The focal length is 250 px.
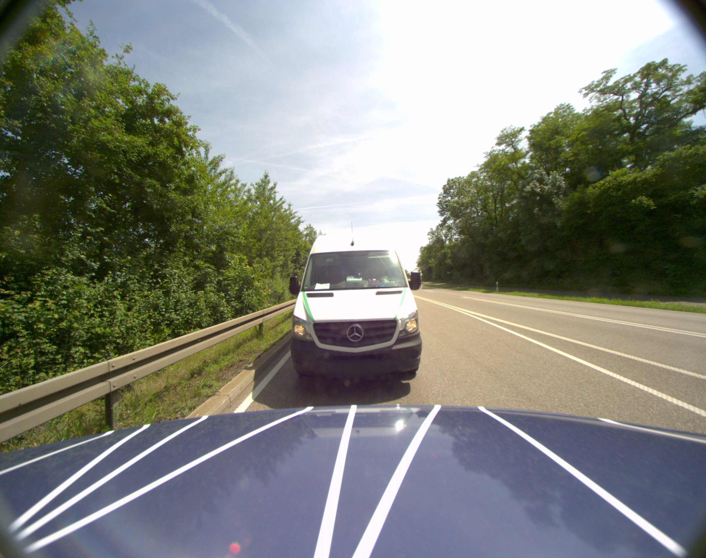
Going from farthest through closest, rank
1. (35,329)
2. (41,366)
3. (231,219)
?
(231,219)
(41,366)
(35,329)

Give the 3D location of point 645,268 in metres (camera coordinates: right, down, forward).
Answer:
(20.52, -0.91, 17.44)

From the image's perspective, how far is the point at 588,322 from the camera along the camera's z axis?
8.29 meters

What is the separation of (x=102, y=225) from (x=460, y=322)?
33.7ft

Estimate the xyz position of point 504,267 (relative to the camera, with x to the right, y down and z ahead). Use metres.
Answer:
(21.15, -2.06, 34.91)

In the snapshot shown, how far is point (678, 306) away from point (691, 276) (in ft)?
22.4

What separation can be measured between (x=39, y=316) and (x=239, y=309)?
5321 millimetres

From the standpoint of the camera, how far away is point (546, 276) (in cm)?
2745

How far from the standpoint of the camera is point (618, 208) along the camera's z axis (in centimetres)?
1709

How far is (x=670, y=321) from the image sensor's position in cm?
795

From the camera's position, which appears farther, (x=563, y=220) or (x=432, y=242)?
(x=432, y=242)

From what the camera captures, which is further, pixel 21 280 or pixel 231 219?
pixel 231 219

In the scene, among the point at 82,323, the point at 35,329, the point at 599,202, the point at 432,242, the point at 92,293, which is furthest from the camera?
the point at 432,242

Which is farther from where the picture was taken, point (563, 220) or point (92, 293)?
point (563, 220)

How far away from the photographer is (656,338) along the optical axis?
6081 millimetres

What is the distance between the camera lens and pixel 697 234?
16.7m

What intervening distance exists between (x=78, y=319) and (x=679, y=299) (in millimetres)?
25281

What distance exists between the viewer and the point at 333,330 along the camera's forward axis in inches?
129

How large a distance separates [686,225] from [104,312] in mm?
27727

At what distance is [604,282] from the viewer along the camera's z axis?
65.9 feet

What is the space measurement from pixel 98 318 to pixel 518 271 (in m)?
36.8

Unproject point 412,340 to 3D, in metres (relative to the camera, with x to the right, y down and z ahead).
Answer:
(0.82, 0.82, 3.51)

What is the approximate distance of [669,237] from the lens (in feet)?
53.2
